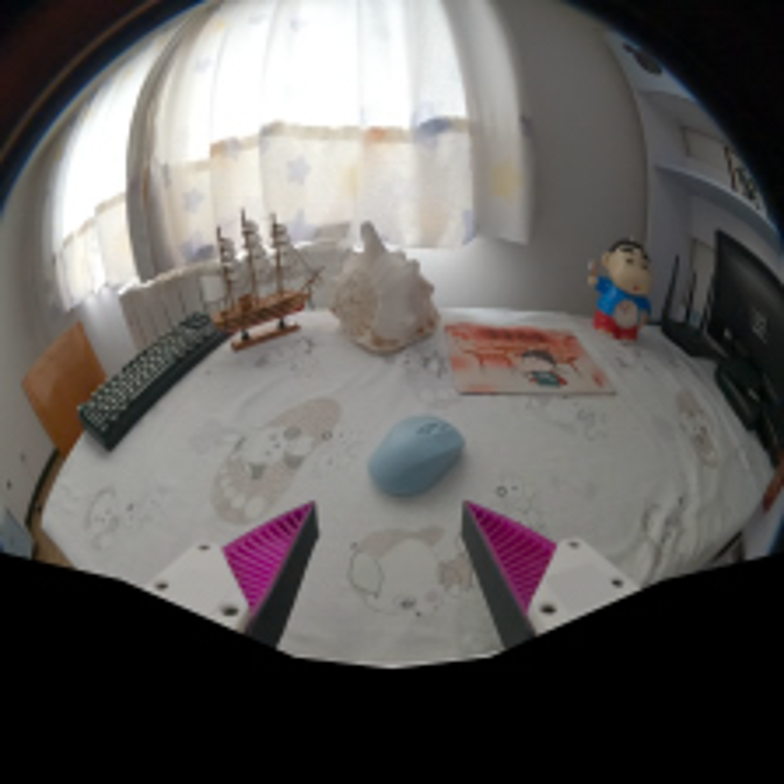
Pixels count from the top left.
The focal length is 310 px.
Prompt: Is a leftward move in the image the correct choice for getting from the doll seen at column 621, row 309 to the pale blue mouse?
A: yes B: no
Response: A: yes

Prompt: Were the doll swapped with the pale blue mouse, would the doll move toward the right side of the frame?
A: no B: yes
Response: A: no

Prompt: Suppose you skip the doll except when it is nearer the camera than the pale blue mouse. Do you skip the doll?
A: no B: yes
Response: B: yes

